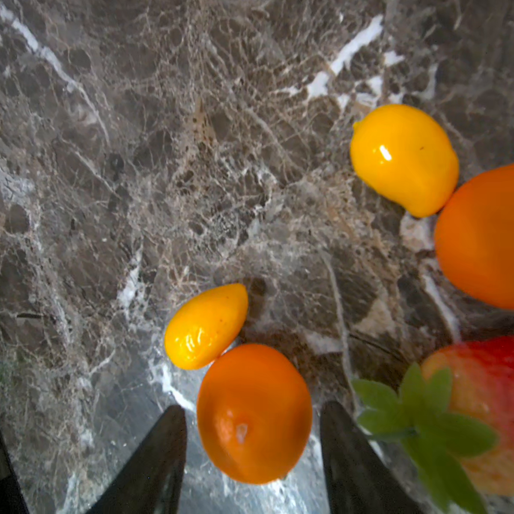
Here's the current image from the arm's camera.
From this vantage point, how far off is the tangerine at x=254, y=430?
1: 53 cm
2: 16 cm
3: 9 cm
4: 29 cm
3: 9 cm
